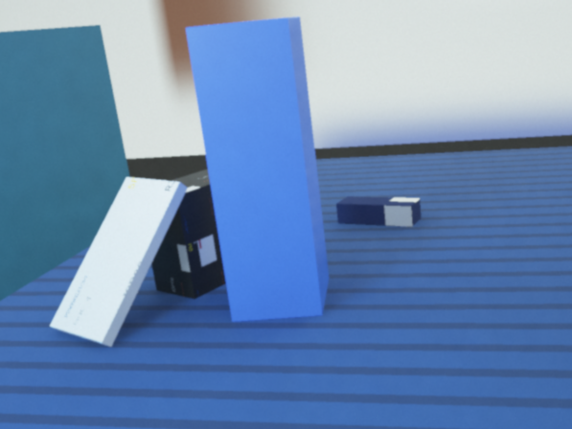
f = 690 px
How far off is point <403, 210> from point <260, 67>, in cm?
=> about 32.5 cm
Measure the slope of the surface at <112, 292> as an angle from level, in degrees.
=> about 45°
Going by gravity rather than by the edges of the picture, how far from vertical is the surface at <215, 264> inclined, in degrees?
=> about 0°
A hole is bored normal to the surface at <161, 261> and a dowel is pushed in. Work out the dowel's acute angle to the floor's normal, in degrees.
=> about 90°
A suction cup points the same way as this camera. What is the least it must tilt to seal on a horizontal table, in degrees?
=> about 74°
